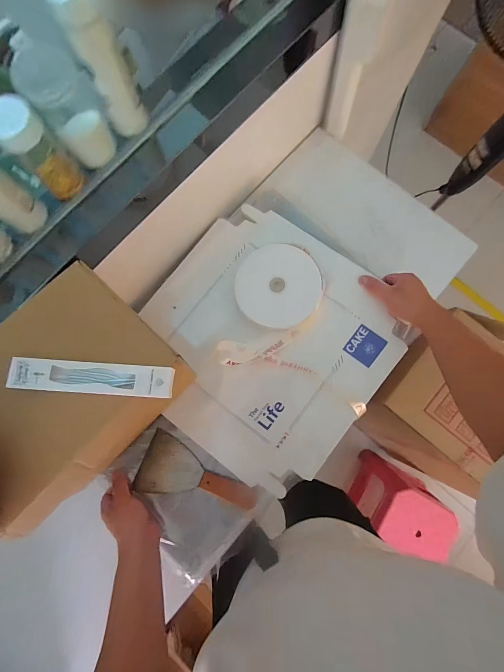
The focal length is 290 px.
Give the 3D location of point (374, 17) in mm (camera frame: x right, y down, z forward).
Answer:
(166, -432, 406)

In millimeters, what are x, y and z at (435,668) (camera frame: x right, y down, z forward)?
(173, 315, 267)

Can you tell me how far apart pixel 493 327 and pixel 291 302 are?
58.5 centimetres

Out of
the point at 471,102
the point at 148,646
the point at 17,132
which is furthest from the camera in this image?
the point at 471,102

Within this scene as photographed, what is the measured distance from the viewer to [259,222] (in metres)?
0.525

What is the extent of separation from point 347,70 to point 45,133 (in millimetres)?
451

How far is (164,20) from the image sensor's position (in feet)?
1.590

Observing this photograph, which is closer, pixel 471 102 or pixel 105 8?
pixel 105 8

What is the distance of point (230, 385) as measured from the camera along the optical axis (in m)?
0.481

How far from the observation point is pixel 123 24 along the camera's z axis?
46.1 cm

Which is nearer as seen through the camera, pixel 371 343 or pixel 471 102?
pixel 371 343

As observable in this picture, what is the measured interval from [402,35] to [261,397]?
836 millimetres

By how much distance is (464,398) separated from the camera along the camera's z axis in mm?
369

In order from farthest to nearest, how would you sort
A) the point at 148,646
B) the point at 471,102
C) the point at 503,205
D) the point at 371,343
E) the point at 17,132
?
the point at 503,205
the point at 471,102
the point at 371,343
the point at 148,646
the point at 17,132

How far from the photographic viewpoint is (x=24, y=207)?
315mm

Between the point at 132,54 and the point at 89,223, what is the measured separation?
32.3 cm

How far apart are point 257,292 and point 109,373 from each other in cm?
26.8

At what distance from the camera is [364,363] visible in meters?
0.477

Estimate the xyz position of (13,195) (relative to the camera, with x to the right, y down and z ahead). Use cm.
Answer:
(-24.6, -14.4, 30.2)

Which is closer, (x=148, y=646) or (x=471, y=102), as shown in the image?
(x=148, y=646)

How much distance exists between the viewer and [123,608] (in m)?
0.336

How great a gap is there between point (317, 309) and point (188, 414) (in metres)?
0.272

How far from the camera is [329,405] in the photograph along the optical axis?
18.54 inches
